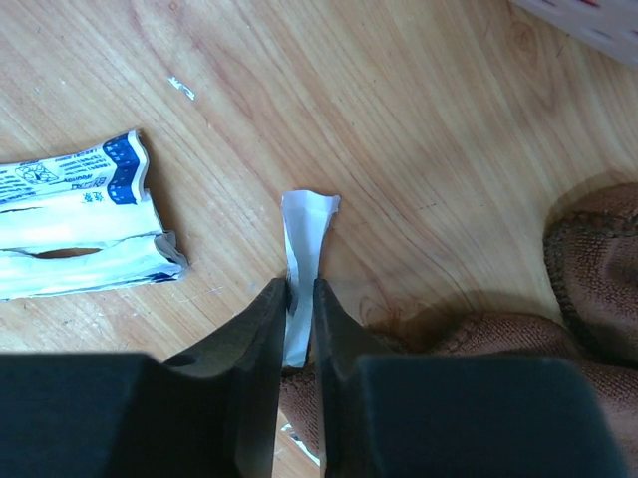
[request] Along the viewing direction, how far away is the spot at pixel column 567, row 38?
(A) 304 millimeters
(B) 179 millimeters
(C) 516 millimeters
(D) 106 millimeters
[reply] (D) 106 millimeters
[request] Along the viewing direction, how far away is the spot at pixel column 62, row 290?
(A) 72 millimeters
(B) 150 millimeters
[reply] (B) 150 millimeters
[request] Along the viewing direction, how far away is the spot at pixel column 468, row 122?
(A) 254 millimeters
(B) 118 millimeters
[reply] (B) 118 millimeters
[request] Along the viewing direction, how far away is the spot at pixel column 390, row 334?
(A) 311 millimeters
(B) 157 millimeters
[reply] (B) 157 millimeters
